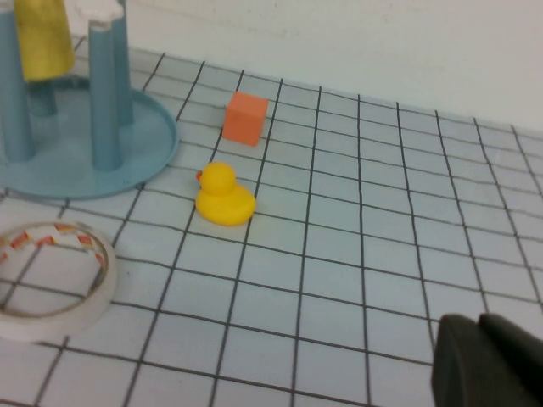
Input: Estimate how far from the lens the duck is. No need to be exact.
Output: 41 cm
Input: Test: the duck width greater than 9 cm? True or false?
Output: False
